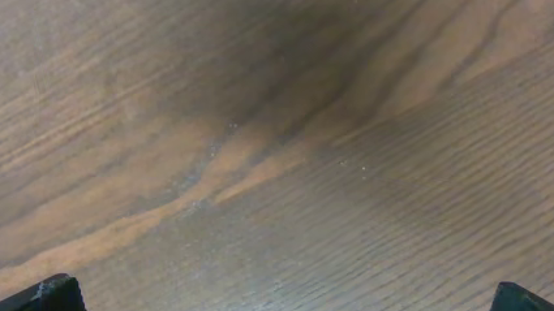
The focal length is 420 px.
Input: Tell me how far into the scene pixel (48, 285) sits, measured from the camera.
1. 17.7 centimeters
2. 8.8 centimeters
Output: 2
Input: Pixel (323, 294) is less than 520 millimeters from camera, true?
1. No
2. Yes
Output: 2
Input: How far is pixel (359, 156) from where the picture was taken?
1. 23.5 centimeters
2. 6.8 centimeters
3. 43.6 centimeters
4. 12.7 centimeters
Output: 1
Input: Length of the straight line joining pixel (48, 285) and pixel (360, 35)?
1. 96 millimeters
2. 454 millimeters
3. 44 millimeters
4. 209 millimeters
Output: 4
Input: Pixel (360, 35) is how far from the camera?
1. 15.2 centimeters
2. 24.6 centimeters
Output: 2
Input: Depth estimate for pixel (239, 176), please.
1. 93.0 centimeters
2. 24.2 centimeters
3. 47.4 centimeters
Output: 2
